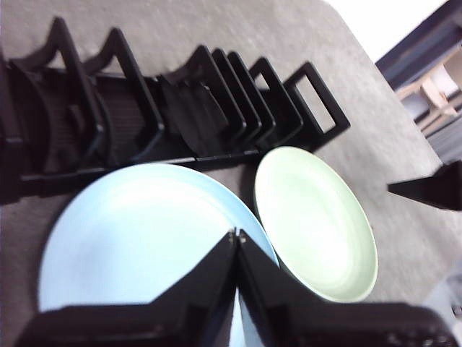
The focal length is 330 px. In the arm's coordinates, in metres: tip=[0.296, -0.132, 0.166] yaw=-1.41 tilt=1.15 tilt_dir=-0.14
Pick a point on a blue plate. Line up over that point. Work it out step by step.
Blue plate: pixel (137, 232)
Spot straight below the gripper: (117, 333)
Offset right in the picture ≈ -0.001 m
Offset up in the picture ≈ 0.079 m
Picture right, in the arm's axes = (cos(yaw), sin(yaw)) = (cos(-1.41), sin(-1.41)) = (0.160, -0.987)
Picture up, in the arm's axes = (-sin(yaw), cos(yaw)) = (0.987, 0.160)
Move = offset right * picture right + offset up * picture up = -0.001 * (0.160, -0.987) + 0.079 * (0.987, 0.160) = (0.078, 0.014) m
Target = tip + move = (0.296, -0.132) + (0.078, 0.014) = (0.374, -0.118) m
Distance to move = sqrt(0.078^2 + 0.014^2) = 0.079 m
Lined up before the move (within 0.02 m)? 0.079 >= 0.02, so no
